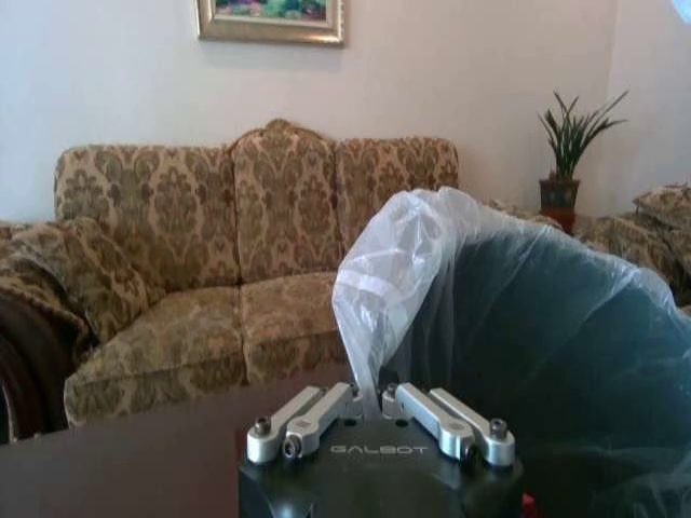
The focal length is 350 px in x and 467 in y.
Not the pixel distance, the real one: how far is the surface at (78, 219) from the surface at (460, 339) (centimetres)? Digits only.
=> 162.6
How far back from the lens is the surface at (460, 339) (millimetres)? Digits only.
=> 266
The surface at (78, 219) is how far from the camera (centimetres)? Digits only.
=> 139.3
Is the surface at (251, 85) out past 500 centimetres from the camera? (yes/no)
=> No
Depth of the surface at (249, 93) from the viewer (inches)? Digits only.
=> 77.3
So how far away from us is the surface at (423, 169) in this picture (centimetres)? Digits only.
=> 199.0
